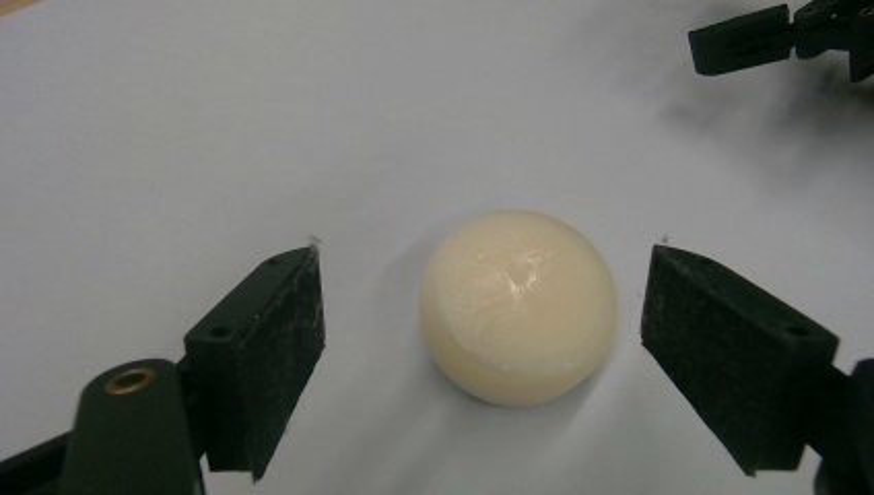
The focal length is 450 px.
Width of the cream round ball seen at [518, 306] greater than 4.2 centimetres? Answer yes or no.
yes
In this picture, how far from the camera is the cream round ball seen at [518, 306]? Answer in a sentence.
The depth of the cream round ball seen at [518, 306] is 5.5 inches.
